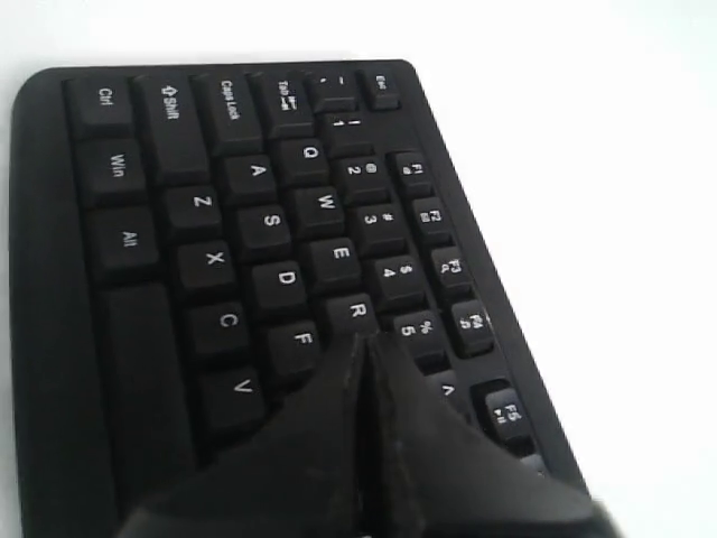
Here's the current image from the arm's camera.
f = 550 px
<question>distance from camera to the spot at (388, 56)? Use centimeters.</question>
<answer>24.4 cm</answer>
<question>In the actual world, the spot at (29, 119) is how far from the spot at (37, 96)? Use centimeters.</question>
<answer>0.8 cm</answer>
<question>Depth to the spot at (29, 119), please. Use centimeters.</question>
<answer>16.5 cm</answer>
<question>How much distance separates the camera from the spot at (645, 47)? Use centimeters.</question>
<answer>31.1 cm</answer>
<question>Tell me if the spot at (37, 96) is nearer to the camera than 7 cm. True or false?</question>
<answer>False</answer>
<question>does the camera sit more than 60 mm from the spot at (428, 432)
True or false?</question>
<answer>True</answer>
